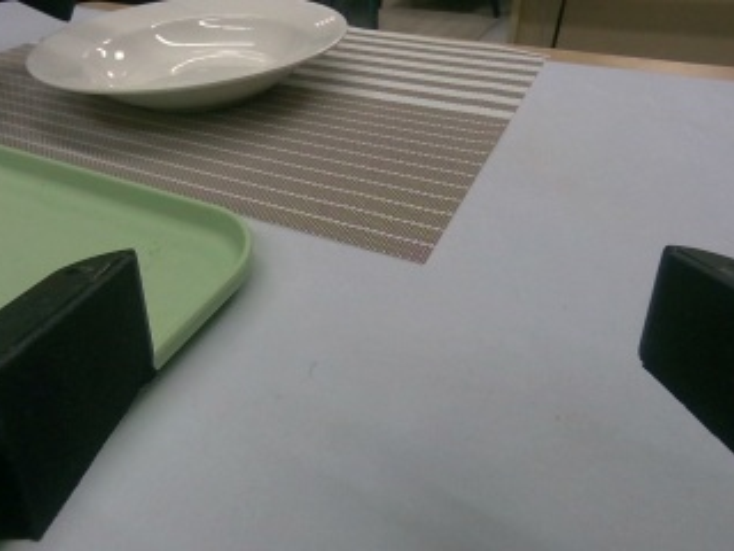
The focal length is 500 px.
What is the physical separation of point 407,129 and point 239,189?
0.365 ft

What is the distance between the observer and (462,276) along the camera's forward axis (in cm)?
20.1

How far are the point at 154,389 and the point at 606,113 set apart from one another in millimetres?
299

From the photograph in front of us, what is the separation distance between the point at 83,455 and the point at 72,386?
0.010m

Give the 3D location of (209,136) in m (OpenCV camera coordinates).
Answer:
(-0.096, -0.085, 0.301)

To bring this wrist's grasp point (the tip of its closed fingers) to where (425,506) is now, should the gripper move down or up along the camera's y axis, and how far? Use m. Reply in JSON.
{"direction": "down", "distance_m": 0.055}

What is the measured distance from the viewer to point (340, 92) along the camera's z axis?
350 millimetres

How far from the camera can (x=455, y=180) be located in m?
0.257

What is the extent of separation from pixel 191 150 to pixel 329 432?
0.205m

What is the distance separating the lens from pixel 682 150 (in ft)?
0.896

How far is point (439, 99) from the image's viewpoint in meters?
0.336

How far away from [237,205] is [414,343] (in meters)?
0.120

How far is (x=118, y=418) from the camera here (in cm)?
7.6

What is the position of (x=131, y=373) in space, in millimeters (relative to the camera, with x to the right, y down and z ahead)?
(-38, 16, 79)

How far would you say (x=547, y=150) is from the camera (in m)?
0.278

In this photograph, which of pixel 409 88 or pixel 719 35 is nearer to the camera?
pixel 409 88

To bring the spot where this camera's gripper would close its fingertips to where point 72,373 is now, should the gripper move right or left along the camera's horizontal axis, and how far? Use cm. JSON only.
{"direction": "left", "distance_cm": 4.6}

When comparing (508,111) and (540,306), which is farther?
(508,111)

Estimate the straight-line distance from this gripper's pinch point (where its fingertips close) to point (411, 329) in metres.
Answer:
0.069

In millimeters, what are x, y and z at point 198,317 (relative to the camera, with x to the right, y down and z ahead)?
(-58, 15, 170)

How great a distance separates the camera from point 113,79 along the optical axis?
34.9 cm

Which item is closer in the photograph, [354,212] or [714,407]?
[714,407]

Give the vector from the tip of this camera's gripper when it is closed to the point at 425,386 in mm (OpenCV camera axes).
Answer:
(12, 29, 48)

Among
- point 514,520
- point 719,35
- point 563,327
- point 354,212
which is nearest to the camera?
point 514,520

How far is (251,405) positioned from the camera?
15.8cm

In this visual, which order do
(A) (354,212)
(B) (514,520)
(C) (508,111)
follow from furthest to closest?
1. (C) (508,111)
2. (A) (354,212)
3. (B) (514,520)

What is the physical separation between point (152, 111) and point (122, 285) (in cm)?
29.9
